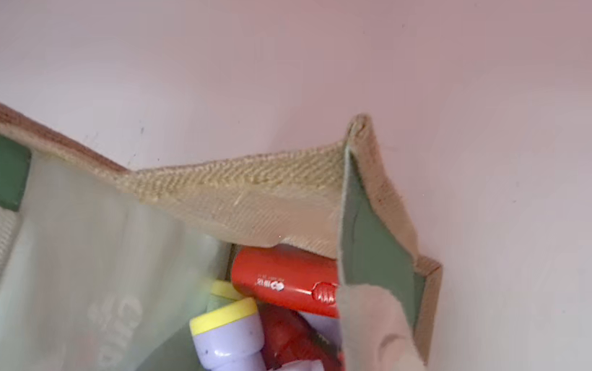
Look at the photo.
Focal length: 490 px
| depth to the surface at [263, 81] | 0.474m |
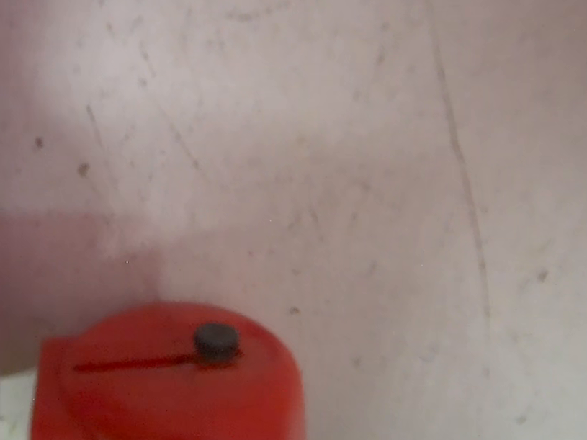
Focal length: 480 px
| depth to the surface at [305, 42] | 0.070m |
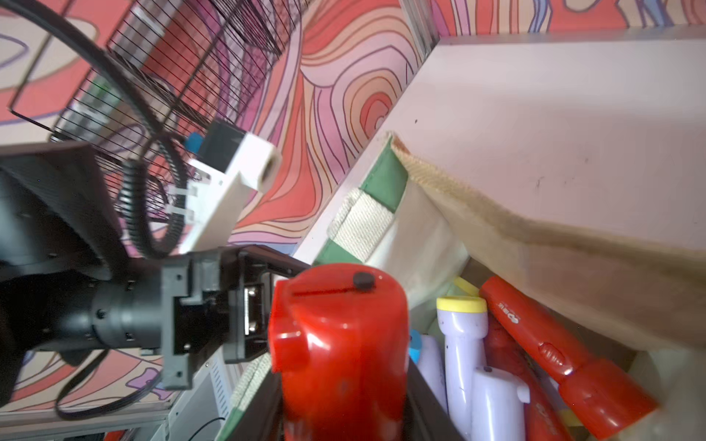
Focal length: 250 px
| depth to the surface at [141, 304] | 0.148m |
